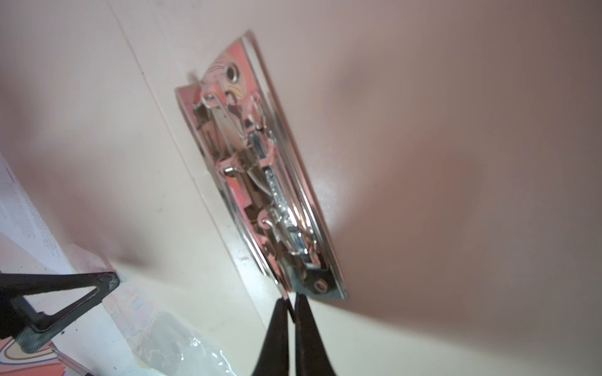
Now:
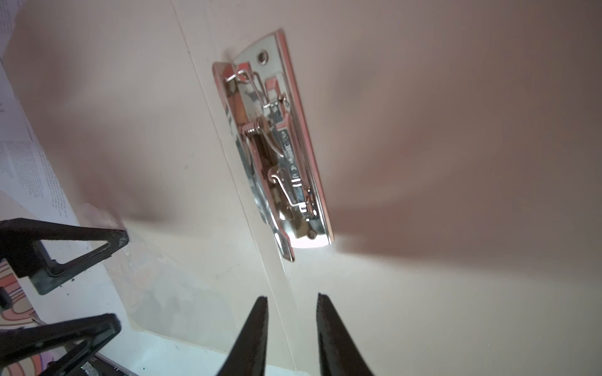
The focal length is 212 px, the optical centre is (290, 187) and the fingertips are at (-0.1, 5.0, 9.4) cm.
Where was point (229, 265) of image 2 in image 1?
[223, 318]
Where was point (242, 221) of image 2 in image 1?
[230, 270]
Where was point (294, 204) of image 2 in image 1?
[294, 252]
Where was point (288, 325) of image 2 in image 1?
out of view
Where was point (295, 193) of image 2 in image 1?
[293, 240]
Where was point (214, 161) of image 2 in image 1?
[190, 201]
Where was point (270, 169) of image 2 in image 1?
[260, 213]
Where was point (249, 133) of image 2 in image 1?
[228, 172]
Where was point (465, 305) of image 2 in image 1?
out of view
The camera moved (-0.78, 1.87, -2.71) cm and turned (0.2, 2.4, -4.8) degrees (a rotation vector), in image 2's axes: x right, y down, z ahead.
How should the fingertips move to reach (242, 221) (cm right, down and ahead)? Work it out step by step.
In image 1: (230, 270)
Lens distortion: small
Corrected for the turn = (230, 270) rotated by (-0.2, -2.4, 4.8) degrees = (213, 266)
Disparity in y = 266 − 221 = 45 px
Pixels from centre = 266 − 187 = 79 px
Depth = (focal length × move down − pixels from centre × move ahead) / disparity = (212 × 1.87 − 79 × (-2.71)) / 45 = (396.44 − (-214.09)) / 45 = 610.53 / 45 = 13.6 cm
Right of the camera = (x − centre x) × depth / focal length = (242 − 290) × 13.6 / 212 = -3.1 cm
Down from the camera = (y − centre y) × depth / focal length = (221 − 187) × 13.6 / 212 = 2.2 cm
Offset = (right, down, depth) − fingertips = (-3.1, 2.2, 13.6) − (-0.1, 5.0, 9.4) = (-3.0, -2.8, 4.2) cm
Is that point where the fingertips would close? no
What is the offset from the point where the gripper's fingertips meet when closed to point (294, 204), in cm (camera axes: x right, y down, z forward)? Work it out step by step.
In image 1: (294, 252)
Lens distortion: small
Corrected for the turn = (294, 252) rotated by (-0.2, -2.4, 4.8) degrees = (280, 253)
Disparity in y = 253 − 204 = 49 px
Pixels from centre = 253 − 187 = 66 px
Depth = (focal length × move down − pixels from centre × move ahead) / disparity = (212 × 1.87 − 66 × (-2.71)) / 49 = (396.44 − (-178.86)) / 49 = 575.3 / 49 = 11.7 cm
Right of the camera = (x − centre x) × depth / focal length = (294 − 290) × 11.7 / 212 = 0.2 cm
Down from the camera = (y − centre y) × depth / focal length = (204 − 187) × 11.7 / 212 = 0.9 cm
Offset = (right, down, depth) − fingertips = (0.2, 0.9, 11.7) − (-0.1, 5.0, 9.4) = (0.3, -4.1, 2.3) cm
Is that point where the fingertips would close? no
